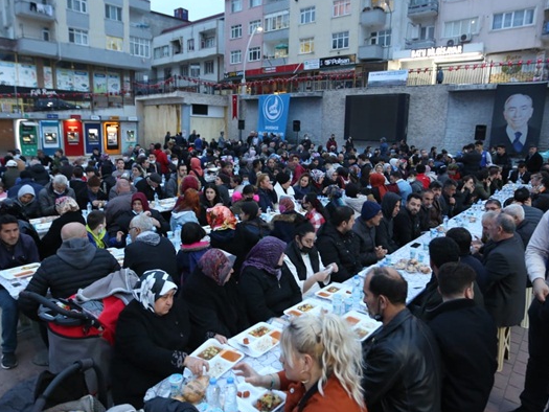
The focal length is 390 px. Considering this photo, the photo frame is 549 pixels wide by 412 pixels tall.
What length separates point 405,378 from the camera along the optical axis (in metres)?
2.44

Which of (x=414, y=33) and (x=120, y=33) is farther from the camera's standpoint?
(x=120, y=33)

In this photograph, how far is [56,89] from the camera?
117 ft

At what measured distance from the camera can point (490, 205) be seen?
6900 millimetres

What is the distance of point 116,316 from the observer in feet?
11.7

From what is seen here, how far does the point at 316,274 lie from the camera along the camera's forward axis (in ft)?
16.2

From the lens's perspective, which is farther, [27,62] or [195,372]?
[27,62]

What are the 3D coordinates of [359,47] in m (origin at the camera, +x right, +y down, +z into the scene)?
(6.44, -12.06, 29.94)

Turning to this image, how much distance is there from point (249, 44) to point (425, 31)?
14.7 meters

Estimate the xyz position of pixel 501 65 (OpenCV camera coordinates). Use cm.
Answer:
(1115, -692, 1953)

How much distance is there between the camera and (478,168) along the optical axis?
482 inches

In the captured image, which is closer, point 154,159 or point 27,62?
point 154,159

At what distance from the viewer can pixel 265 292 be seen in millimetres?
4306

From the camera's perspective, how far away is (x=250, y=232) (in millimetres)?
5693

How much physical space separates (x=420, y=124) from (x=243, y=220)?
61.1 feet

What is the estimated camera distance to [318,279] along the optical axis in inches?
192

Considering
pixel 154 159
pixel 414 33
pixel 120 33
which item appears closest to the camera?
pixel 154 159

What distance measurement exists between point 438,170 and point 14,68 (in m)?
36.0

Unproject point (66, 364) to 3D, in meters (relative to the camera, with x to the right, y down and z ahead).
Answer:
(-1.88, 1.43, 3.49)

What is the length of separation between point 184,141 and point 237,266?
1699 cm

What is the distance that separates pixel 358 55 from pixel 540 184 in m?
23.9

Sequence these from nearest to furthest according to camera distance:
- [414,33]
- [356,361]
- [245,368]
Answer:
[356,361] → [245,368] → [414,33]

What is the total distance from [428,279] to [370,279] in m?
2.69
